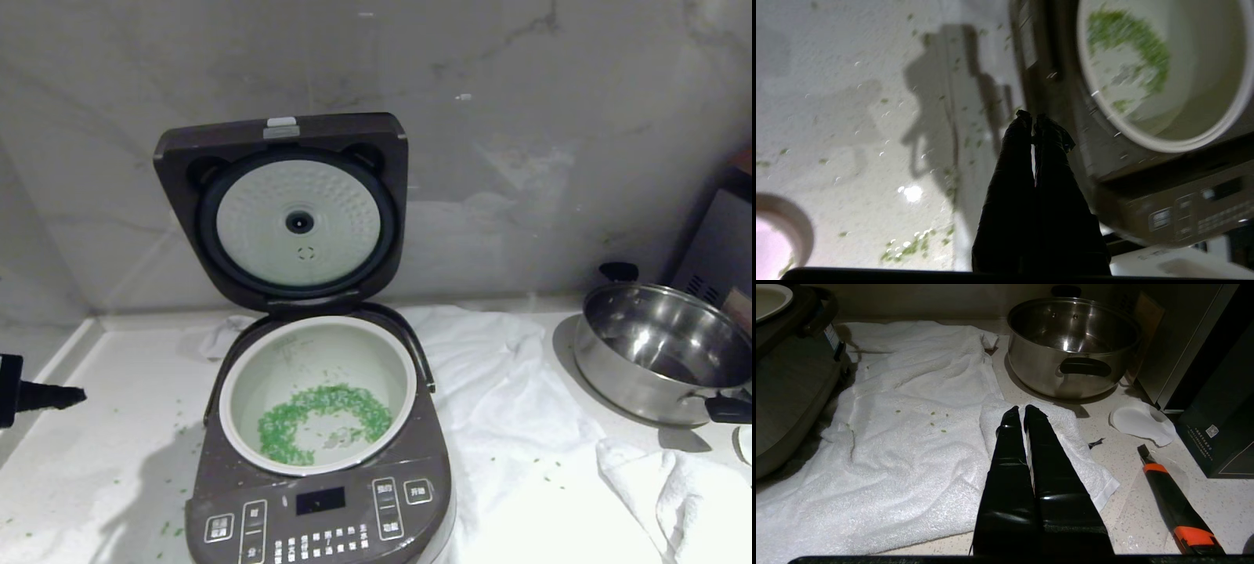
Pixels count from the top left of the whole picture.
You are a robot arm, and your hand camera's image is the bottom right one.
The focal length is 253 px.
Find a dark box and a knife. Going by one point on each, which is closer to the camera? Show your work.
Dark box: at (1219, 411), depth ≈ 35.8 cm
Knife: at (1176, 502), depth ≈ 31.8 cm
Comparison: 31.8 < 35.8
Answer: knife
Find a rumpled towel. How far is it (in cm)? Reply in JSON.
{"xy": [912, 411], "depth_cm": 43.2}
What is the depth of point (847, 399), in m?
0.441
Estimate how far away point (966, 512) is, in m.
0.305
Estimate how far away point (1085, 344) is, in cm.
56.6
